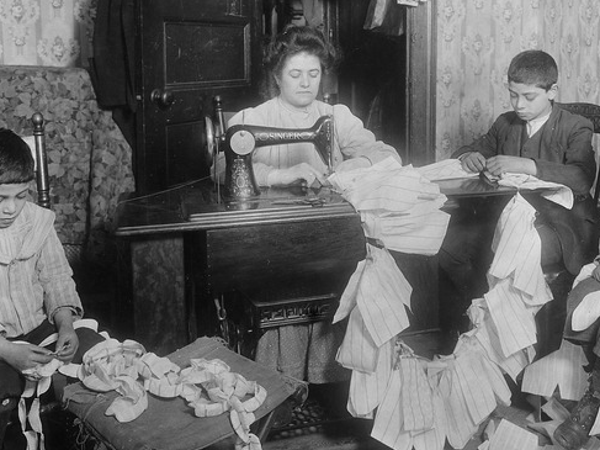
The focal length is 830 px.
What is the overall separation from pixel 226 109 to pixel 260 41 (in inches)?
17.5

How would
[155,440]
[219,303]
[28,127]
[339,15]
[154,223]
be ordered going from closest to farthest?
[155,440] < [154,223] < [219,303] < [28,127] < [339,15]

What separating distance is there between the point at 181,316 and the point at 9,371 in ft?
1.61

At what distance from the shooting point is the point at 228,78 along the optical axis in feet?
13.6

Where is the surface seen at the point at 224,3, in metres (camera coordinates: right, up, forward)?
(-0.36, 1.07, 4.02)

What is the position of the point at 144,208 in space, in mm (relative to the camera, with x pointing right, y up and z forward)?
(-462, 48, 2512)

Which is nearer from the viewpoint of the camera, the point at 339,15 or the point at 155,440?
the point at 155,440

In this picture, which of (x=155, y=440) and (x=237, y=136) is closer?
(x=155, y=440)

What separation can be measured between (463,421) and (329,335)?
1.67ft

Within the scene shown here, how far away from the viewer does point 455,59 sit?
14.8 feet

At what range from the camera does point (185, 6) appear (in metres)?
3.73

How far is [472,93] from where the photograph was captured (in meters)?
4.57

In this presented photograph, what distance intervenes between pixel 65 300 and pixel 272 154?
1.12 m

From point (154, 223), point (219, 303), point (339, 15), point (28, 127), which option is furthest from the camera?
point (339, 15)

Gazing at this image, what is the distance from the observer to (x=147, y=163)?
12.2ft

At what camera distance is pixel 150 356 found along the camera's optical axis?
7.10ft

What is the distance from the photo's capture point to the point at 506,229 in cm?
254

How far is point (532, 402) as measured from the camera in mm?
2934

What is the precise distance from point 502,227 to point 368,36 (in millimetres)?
2850

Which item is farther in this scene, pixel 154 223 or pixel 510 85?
pixel 510 85

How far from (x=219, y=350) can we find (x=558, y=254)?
4.05ft

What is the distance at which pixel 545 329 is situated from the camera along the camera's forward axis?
2901mm

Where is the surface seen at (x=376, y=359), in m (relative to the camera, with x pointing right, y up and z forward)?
(0.23, -0.41, 2.54)
